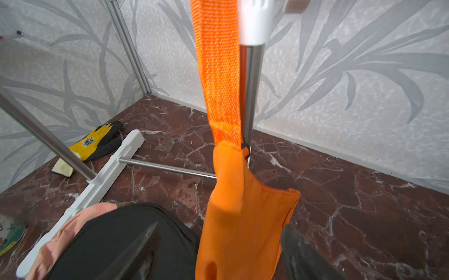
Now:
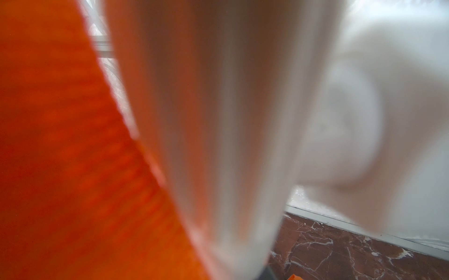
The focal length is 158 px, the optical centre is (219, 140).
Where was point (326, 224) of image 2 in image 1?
[340, 158]
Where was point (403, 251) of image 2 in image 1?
[408, 183]
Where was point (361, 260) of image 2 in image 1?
[364, 184]
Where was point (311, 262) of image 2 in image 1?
[320, 179]
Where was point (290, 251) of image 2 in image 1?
[303, 171]
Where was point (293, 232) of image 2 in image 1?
[309, 160]
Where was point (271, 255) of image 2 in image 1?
[287, 171]
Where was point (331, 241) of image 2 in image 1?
[341, 169]
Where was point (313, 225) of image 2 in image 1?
[328, 157]
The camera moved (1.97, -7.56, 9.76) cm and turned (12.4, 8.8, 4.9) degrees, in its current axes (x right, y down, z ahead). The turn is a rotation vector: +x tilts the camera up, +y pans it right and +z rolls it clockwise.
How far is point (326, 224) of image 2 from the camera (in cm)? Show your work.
In image 1: (340, 158)
Lens distortion: small, but non-square pixels can throw off triangulation
Depth by eye ≈ 41.8 cm
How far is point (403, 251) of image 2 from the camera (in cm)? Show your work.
In image 1: (408, 183)
Lens distortion: small, but non-square pixels can throw off triangulation
Depth by eye ≈ 35.7 cm
